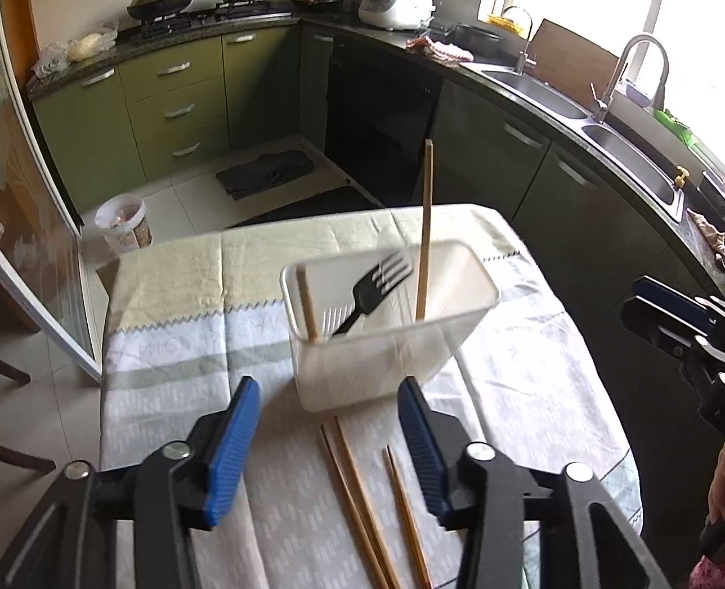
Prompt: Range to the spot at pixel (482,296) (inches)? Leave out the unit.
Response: 9.7

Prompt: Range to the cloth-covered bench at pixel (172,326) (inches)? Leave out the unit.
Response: 13.8

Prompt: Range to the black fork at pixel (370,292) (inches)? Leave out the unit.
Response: 10.0

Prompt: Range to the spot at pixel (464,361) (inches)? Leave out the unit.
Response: 14.9

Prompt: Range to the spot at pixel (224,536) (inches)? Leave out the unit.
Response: 9.2

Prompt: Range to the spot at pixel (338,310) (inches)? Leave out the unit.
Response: 10.5

